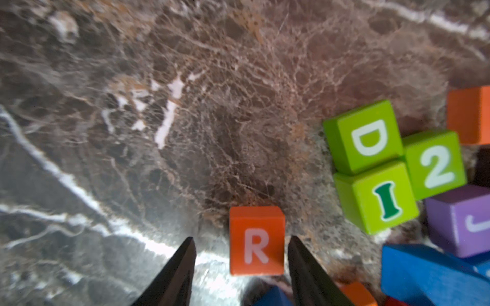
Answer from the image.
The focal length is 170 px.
how far left or right do the fingers have to go to be in line with the blue block seen at [424, 278]
(in millimeters)
103 mm right
Find the left/right offset of the orange cube seen at [257, 223] relative to the tips of the gripper. (in millimeters)
9 mm right
Please tell me if, in the camera image, the end effector must shift up or down to be aimed at the blue block seen at [424, 278].
down
In this wrist-cam shot, should you move up or down to point straight at the orange cube seen at [257, 223]?
up
